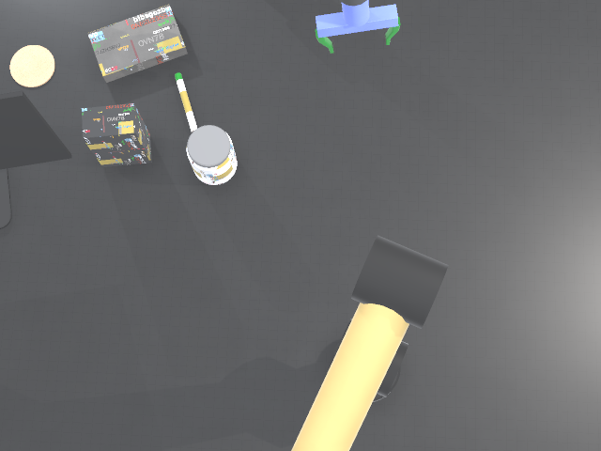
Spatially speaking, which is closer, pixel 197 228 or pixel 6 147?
pixel 6 147

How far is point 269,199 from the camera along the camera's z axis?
199.2 cm

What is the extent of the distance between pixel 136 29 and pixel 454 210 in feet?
2.373

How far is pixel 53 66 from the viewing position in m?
2.064

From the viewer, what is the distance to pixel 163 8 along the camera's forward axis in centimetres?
205.4

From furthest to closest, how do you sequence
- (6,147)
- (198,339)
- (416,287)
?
(198,339), (6,147), (416,287)

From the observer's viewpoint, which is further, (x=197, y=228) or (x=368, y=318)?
(x=197, y=228)

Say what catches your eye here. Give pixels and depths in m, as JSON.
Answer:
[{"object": "box", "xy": [137, 43], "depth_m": 2.037}, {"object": "coaster", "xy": [32, 66], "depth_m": 2.065}]

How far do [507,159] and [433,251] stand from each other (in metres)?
0.237

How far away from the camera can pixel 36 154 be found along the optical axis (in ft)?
6.083

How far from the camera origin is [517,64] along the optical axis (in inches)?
80.63

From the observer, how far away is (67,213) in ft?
6.542

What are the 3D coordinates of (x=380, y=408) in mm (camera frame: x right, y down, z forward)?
(148, 337, 1892)

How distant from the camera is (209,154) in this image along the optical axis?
1889 millimetres

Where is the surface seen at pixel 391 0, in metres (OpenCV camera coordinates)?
(0.184, -0.457, 2.087)

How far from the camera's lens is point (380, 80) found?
2.046m

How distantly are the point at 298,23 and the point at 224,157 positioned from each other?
36.7 centimetres

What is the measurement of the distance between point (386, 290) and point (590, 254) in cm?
70.0
